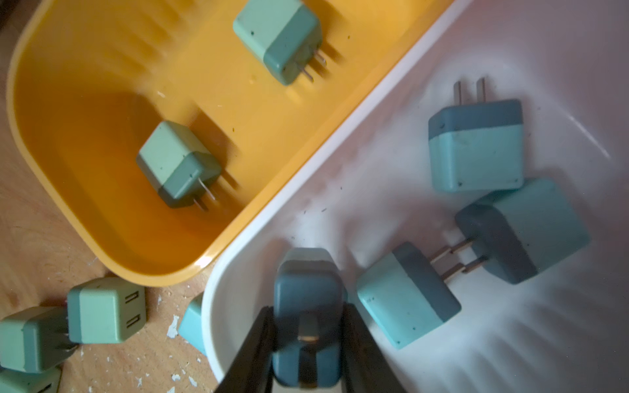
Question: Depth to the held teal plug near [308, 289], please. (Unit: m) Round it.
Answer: 0.08 meters

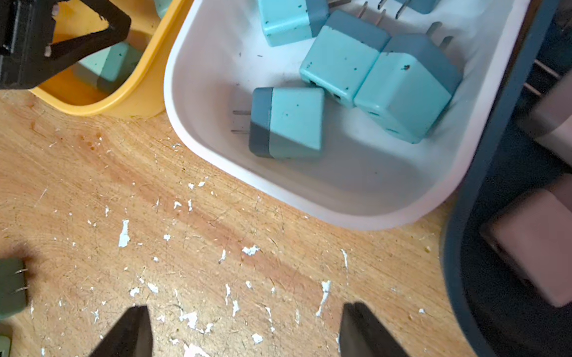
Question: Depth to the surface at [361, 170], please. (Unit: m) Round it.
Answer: 0.22 meters

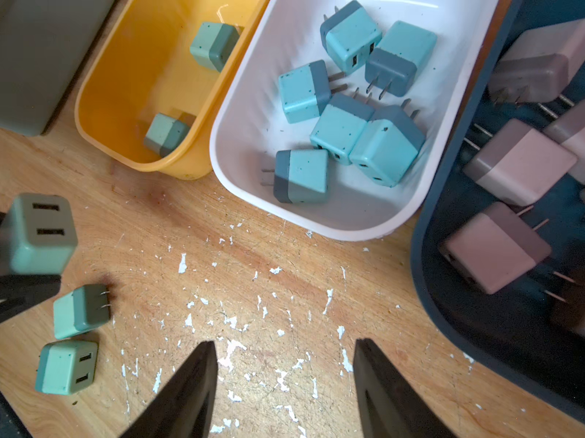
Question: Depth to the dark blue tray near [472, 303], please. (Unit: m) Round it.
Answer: 0.18 meters

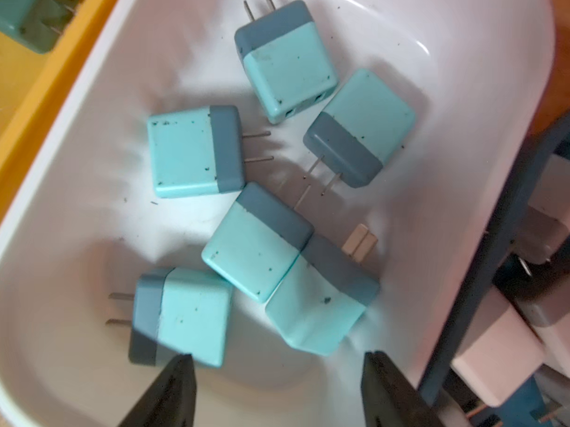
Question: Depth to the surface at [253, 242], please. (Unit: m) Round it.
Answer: 0.16 meters

